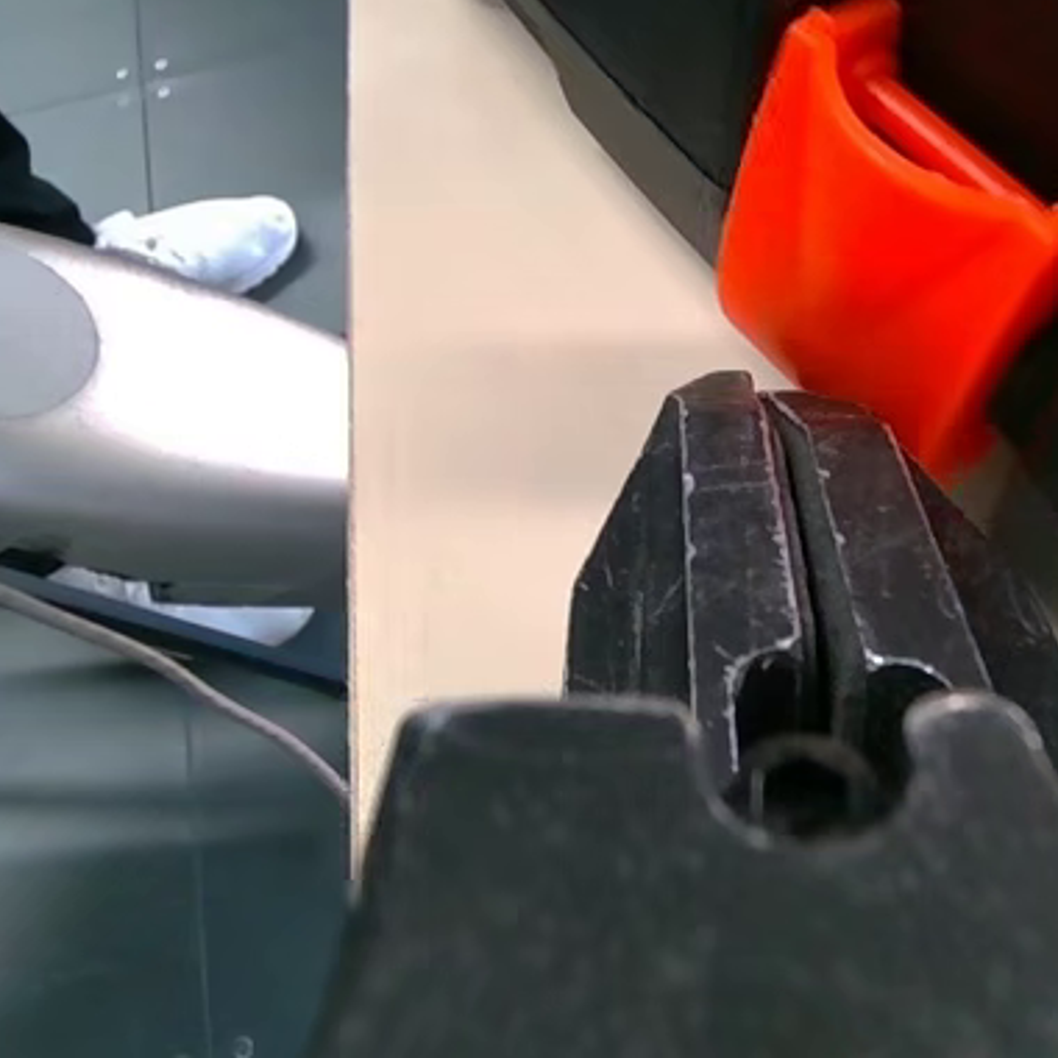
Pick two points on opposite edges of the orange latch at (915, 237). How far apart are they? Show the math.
True size ≈ 2.7 cm
Opposite edges: (753, 127), (1043, 324)
Size in pixels = √((1043 - 753)² + (324 - 127)²) = 351 px
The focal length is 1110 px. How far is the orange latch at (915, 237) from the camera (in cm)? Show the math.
Depth = focal length · true size / size in pixels = 1110 · 2.7 / 351 = 8.5 cm
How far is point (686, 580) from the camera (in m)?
0.07
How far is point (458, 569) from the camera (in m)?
0.12
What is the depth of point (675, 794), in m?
0.05
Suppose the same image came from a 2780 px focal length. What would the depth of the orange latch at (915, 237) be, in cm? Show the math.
Depth = focal length · true size / size in pixels = 2780 · 2.7 / 351 = 21.4 cm
